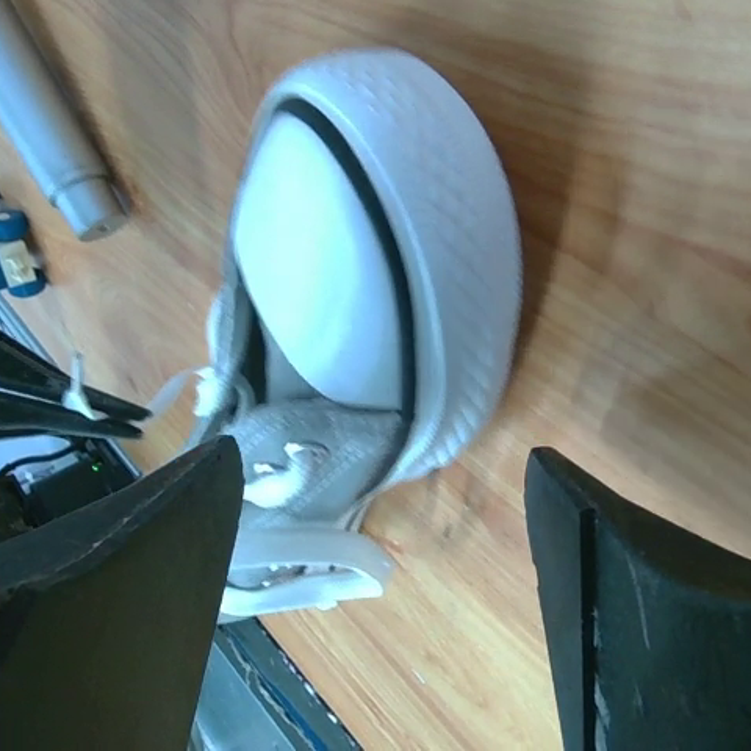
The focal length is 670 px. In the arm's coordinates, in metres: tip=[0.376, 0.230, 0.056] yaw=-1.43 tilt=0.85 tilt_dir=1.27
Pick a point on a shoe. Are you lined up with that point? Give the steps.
Shoe: at (366, 309)
Where the gripper would land, going straight down: (384, 450)
Offset right in the picture ≈ 0.001 m
Offset up in the picture ≈ 0.037 m
Picture right, in the arm's axes = (cos(yaw), sin(yaw)) = (cos(-1.43), sin(-1.43)) = (0.140, -0.990)
Picture up, in the arm's axes = (-sin(yaw), cos(yaw)) = (0.990, 0.140)
Move = offset right × picture right + offset up × picture up = 0.001 × (0.140, -0.990) + 0.037 × (0.990, 0.140) = (0.037, 0.004) m
Target = tip + move = (0.376, 0.230) + (0.037, 0.004) = (0.413, 0.234) m
Length of the move = √(0.037² + 0.004²) = 0.037 m
Lined up (within 0.02 m)? 0.037 ≥ 0.02, so no
